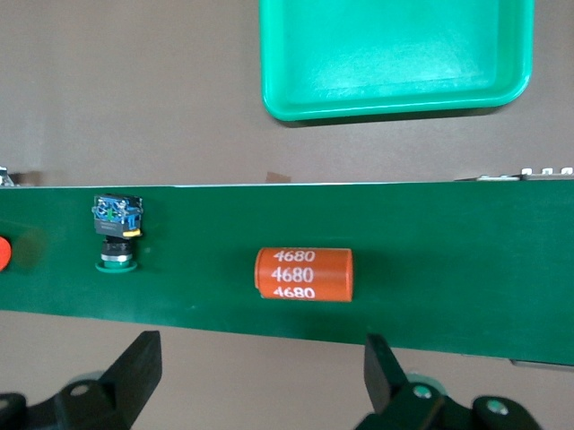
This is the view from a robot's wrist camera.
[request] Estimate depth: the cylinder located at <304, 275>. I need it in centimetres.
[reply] 26.2
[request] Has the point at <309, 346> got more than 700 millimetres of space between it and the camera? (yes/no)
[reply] No
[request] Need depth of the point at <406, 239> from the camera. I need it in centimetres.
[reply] 30.1
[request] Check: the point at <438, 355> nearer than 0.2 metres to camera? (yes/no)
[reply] No
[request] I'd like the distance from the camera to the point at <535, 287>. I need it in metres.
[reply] 0.281
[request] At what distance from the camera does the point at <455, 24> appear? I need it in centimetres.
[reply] 33.9
